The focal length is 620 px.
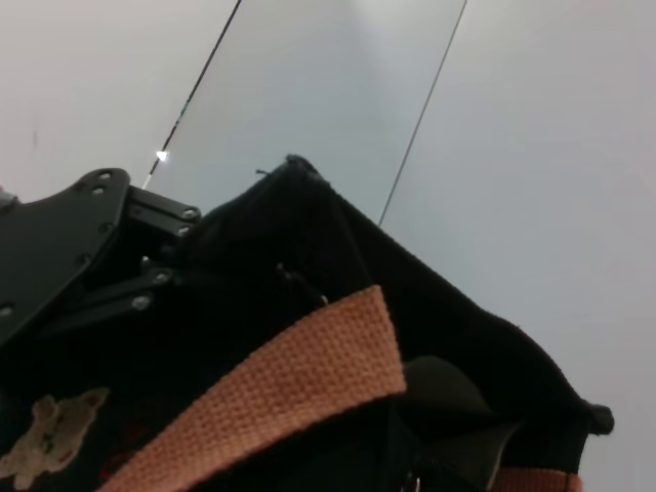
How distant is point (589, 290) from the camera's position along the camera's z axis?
0.528 metres

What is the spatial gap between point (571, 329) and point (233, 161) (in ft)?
1.583

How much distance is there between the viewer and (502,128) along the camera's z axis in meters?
0.646

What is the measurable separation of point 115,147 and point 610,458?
686 millimetres

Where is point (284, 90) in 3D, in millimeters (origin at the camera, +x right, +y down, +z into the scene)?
(-68, -211, 838)

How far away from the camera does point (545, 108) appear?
634 millimetres

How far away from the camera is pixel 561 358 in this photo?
513mm

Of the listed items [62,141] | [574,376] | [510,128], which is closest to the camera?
[574,376]

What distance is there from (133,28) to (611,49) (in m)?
0.593

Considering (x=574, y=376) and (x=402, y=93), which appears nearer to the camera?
(x=574, y=376)

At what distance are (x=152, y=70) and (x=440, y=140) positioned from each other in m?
0.433

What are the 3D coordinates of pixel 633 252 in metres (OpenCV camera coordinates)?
(0.251, 0.004, 0.526)

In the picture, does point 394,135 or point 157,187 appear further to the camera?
point 157,187

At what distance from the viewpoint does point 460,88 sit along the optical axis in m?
0.698

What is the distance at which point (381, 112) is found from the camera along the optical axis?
0.737 m

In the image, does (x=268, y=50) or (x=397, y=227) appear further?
(x=268, y=50)

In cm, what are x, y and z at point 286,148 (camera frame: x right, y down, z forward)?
(-6.1, -12.6, 78.5)

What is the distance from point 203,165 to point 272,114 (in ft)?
0.384

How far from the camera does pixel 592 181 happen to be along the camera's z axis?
0.573 metres

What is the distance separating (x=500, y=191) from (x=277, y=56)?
16.52 inches

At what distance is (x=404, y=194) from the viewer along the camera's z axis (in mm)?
666

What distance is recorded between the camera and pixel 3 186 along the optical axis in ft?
2.413

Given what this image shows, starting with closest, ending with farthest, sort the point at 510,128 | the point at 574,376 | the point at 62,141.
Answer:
the point at 574,376 → the point at 510,128 → the point at 62,141
